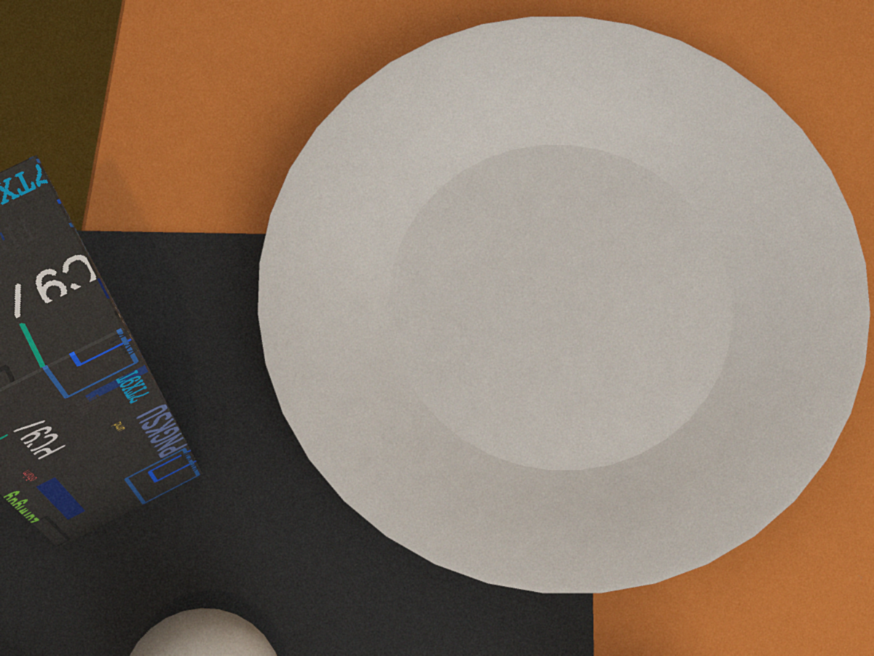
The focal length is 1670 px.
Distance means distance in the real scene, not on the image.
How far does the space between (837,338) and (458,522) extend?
0.182 metres

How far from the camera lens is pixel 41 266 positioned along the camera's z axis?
1.765 ft

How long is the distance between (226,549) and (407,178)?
184 millimetres

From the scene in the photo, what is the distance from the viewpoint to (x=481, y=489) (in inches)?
27.94

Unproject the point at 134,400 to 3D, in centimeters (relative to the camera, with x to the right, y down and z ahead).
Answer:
(-10.8, 2.6, 59.5)

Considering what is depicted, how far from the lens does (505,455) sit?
72.0 cm

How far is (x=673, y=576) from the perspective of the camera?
0.709 meters

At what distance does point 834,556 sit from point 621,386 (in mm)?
115

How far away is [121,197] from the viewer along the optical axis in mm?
761

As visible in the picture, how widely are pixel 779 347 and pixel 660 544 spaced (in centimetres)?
10.5

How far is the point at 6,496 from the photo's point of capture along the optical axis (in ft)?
2.022

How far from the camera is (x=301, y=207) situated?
0.739 meters

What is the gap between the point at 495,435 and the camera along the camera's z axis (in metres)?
0.723

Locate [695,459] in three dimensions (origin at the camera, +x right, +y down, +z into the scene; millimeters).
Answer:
(110, 56, 715)

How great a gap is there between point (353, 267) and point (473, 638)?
17.0cm

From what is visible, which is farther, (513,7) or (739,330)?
(513,7)

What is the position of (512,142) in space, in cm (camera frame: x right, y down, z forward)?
(3.4, -8.5, 76.5)

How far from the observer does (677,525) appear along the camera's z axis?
27.50 inches

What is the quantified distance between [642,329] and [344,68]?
0.612 feet
